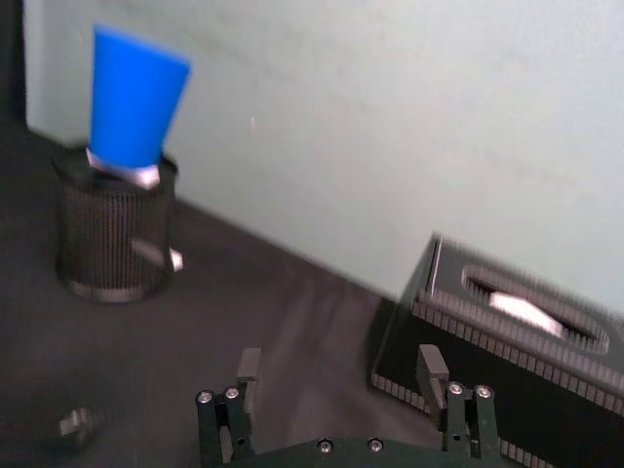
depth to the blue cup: 244 millimeters
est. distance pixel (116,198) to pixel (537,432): 328 millimeters
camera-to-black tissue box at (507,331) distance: 252 millimeters
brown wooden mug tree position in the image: Not in view
